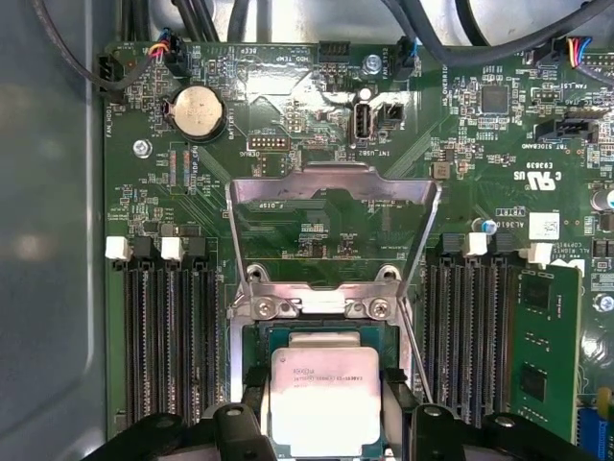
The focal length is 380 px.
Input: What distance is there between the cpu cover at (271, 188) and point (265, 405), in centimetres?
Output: 8.2 centimetres
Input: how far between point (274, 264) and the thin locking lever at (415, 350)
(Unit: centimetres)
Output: 6.9 centimetres
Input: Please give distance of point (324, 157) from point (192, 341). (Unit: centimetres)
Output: 9.3 centimetres
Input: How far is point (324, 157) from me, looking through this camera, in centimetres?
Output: 15.7 centimetres
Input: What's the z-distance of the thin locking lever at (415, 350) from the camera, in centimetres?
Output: 15.8 centimetres
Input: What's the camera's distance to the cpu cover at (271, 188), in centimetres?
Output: 15.6 centimetres
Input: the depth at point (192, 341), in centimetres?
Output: 15.7 centimetres
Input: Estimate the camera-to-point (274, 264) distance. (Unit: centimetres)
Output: 15.8 centimetres
